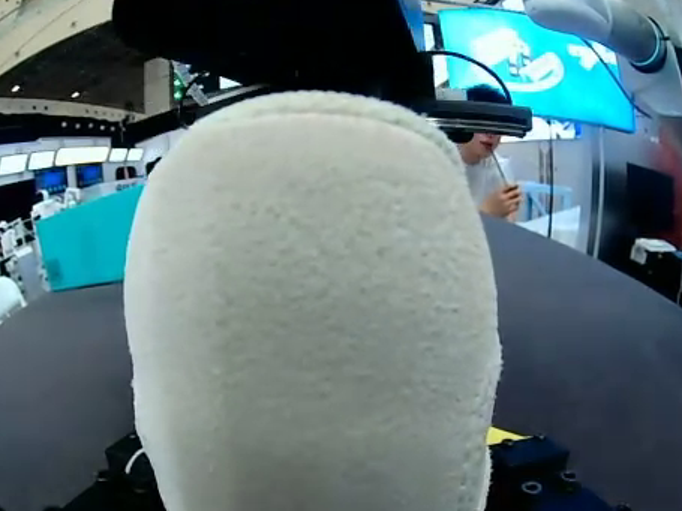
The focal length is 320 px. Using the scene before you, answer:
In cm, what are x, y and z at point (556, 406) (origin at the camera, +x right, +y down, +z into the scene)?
(11.8, 7.7, 12.7)

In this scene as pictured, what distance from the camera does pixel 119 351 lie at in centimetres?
21.1

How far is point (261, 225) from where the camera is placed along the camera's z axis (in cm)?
4.1

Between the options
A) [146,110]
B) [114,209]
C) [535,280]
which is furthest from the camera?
[146,110]

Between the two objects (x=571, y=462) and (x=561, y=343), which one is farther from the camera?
(x=561, y=343)

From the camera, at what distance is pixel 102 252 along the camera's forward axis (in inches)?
15.73

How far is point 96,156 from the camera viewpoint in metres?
4.908

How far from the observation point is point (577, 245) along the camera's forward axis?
1.569 m

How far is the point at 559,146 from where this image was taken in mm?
2305

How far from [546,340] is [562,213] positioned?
2184 millimetres

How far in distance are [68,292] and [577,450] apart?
0.647m

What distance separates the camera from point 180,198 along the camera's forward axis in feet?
0.140

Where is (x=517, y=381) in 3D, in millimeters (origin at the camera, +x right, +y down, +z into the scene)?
(105, 70, 154)

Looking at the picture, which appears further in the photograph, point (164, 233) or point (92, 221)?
point (92, 221)

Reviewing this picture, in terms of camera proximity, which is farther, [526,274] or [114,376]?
[526,274]

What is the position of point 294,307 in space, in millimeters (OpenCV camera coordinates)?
(-6, 7, 39)

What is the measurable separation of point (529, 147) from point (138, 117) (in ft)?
24.944

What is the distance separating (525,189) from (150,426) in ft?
9.110

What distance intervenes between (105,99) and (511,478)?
7811 mm

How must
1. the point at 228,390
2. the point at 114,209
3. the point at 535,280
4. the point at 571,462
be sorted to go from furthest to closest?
the point at 114,209, the point at 535,280, the point at 571,462, the point at 228,390

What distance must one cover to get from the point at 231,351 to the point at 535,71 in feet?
5.989

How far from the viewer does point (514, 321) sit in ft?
0.734

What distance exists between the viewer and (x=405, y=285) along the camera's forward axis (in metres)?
0.041
